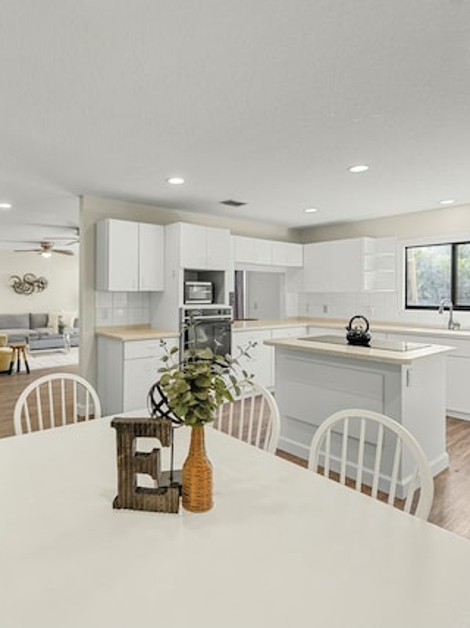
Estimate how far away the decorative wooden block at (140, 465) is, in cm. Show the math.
Endpoints: (145, 417), (145, 511)
Actual size ≈ 26.3 cm
Apparent size = 511 − 417 = 94 px
Focal length ≈ 410 px
Distance from the camera = focal length × actual size ÷ apparent size = 410 × 26.3 ÷ 94 = 114.7 cm
